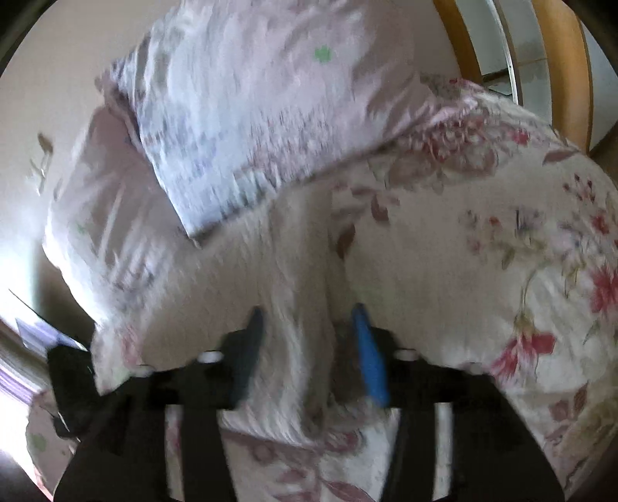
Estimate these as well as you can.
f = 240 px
Input: If I'm looking through this camera, how far away is pixel (x=376, y=228) (mm)?
Output: 202 mm
Input: Seen from the camera, which is farther off, pixel (x=376, y=119) or pixel (x=122, y=370)?
Output: pixel (x=122, y=370)
Input: what is distance of pixel (x=347, y=52) to the camera
(in mm)
Output: 189 mm
Input: depth of pixel (x=207, y=365)
(in mm)
Output: 75 mm
Input: Compute the depth of pixel (x=165, y=271) in camera coordinates. (in mm)
Output: 397 mm
Input: Estimate the distance that separates pixel (x=376, y=228) and pixel (x=165, y=271). (in mm)
Output: 392 mm
Input: Estimate, in the real 3D scene, the distance from pixel (x=347, y=52) to pixel (x=207, y=365). (in mm)
Output: 292 mm
Input: How far away does pixel (x=124, y=362) sit from the point where this was shot (mm)?
Output: 328 mm
